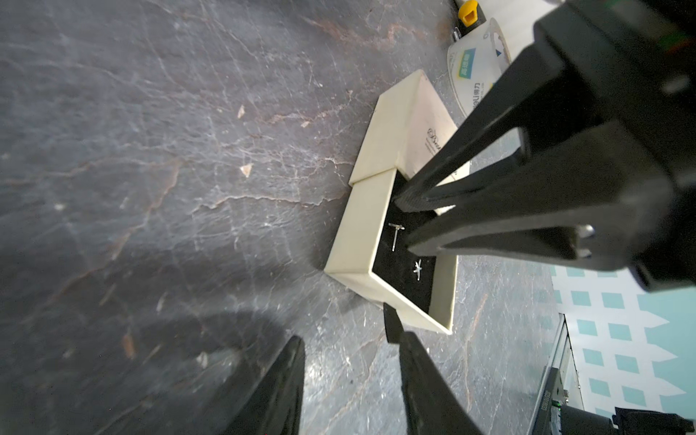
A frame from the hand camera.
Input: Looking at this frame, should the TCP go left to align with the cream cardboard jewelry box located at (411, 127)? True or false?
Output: false
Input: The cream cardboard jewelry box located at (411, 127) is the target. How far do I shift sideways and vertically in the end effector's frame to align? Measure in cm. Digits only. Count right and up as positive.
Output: [3.4, 6.6]
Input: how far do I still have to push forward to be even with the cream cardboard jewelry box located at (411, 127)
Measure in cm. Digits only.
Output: 7.7
